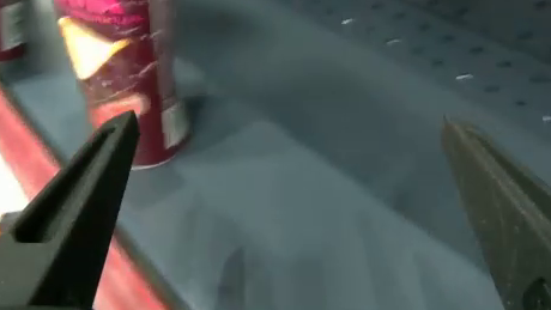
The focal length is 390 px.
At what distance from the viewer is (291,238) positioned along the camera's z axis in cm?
24.5

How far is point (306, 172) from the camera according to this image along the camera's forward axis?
0.928ft

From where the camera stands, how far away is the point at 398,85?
1.183 feet

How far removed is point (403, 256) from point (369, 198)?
4.5 centimetres

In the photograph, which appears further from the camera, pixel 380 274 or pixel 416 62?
pixel 416 62

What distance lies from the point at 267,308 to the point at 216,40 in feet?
0.882

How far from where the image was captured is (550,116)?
0.313 metres

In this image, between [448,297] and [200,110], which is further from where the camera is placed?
[200,110]

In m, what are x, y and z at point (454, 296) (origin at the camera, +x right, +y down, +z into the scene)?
(0.102, 0.080, 0.229)

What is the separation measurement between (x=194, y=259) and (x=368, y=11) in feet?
0.954

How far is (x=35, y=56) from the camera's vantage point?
0.342 meters

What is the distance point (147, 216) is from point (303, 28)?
265 millimetres

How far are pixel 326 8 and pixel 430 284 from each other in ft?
0.961

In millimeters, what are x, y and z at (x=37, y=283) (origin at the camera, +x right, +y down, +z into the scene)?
(-41, 22, 67)

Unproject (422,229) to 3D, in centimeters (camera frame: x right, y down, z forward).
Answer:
(9.4, 4.8, 25.8)

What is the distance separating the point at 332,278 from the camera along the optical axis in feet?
0.755

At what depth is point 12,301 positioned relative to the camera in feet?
0.210

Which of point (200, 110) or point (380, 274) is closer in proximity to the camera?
point (380, 274)

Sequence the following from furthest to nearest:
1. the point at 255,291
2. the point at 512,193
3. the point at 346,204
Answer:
the point at 346,204 > the point at 255,291 > the point at 512,193

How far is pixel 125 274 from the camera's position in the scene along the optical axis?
0.228 metres

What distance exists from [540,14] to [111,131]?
0.321 m

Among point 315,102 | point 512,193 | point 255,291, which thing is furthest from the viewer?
point 315,102

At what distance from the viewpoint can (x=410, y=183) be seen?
0.932 feet
